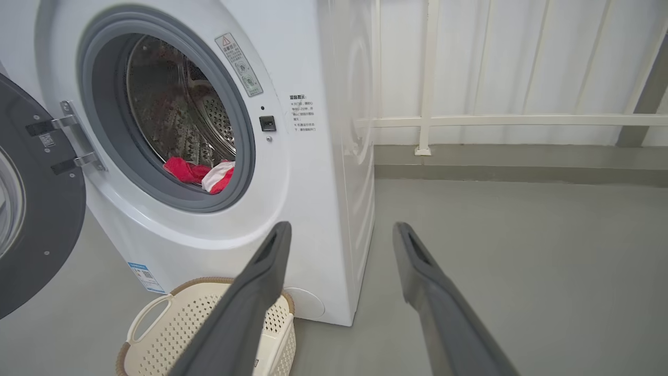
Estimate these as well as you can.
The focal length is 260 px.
**Question:** From where the camera stands, is the spot at (236, 306) or the white railing @ (496, 120) closer?
**Answer:** spot at (236, 306)

**Question:** How far is the spot at (377, 172) located from the white railing @ (496, 120)? I need it in mm. Digits only.
**Answer:** 564

**Question:** the depth at the spot at (370, 309)? I need it in mm. Digits only.
**Answer:** 628

